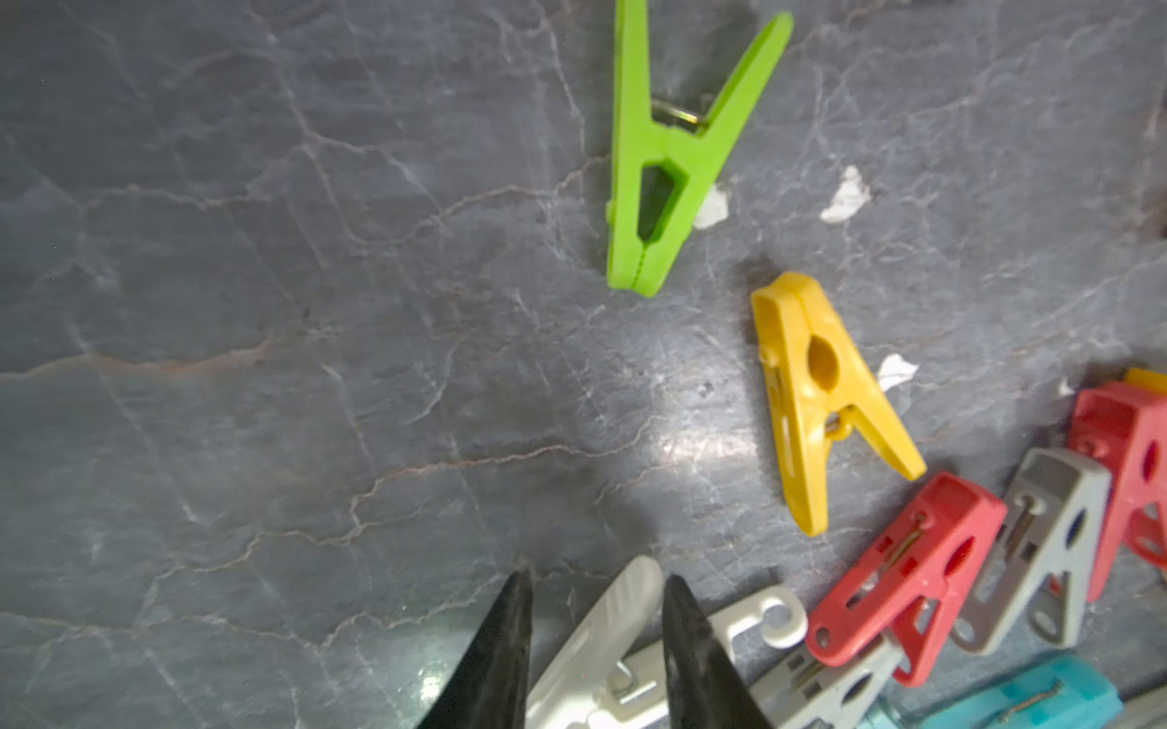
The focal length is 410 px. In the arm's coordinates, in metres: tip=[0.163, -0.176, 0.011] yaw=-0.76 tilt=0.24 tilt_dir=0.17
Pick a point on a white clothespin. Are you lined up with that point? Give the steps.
White clothespin: pixel (606, 626)
Going straight down, the gripper lands at: (589, 571)
Gap right in the image ≈ 0.003 m
Gap up in the image ≈ -0.011 m
Image right, in the arm's axes = (cos(yaw), sin(yaw)) = (cos(-0.76), sin(-0.76)) = (0.725, -0.689)
Image up, in the arm's axes = (-sin(yaw), cos(yaw)) = (0.689, 0.725)
Move = gap right × image right + gap up × image up = 0.003 × (0.725, -0.689) + (-0.011) × (0.689, 0.725) = (-0.005, -0.010) m
New position = tip + move = (0.163, -0.176) + (-0.005, -0.010) = (0.158, -0.186) m
Distance to move = √((-0.005)² + (-0.010)²) = 0.011 m
Lined up (within 0.02 m)? 0.011 < 0.02, so yes
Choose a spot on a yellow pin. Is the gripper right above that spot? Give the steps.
Yellow pin: pixel (814, 403)
Going straight down, the gripper lands at: (589, 571)
Gap right in the image ≈ 0.044 m
Gap up in the image ≈ 0.043 m
Image right, in the arm's axes = (cos(yaw), sin(yaw)) = (cos(-0.76), sin(-0.76)) = (0.725, -0.689)
Image up, in the arm's axes = (-sin(yaw), cos(yaw)) = (0.689, 0.725)
Move = gap right × image right + gap up × image up = 0.044 × (0.725, -0.689) + 0.043 × (0.689, 0.725) = (0.062, 0.001) m
New position = tip + move = (0.163, -0.176) + (0.062, 0.001) = (0.225, -0.175) m
Distance to move = √(0.062² + 0.001²) = 0.062 m
Lined up (within 0.02 m)? 0.062 ≥ 0.02, so no
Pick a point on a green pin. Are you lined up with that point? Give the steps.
Green pin: pixel (662, 163)
Going straight down, the gripper lands at: (589, 571)
Gap right in the image ≈ 0.012 m
Gap up in the image ≈ 0.086 m
Image right, in the arm's axes = (cos(yaw), sin(yaw)) = (cos(-0.76), sin(-0.76)) = (0.725, -0.689)
Image up, in the arm's axes = (-sin(yaw), cos(yaw)) = (0.689, 0.725)
Move = gap right × image right + gap up × image up = 0.012 × (0.725, -0.689) + 0.086 × (0.689, 0.725) = (0.068, 0.054) m
New position = tip + move = (0.163, -0.176) + (0.068, 0.054) = (0.231, -0.122) m
Distance to move = √(0.068² + 0.054²) = 0.087 m
Lined up (within 0.02 m)? 0.087 ≥ 0.02, so no
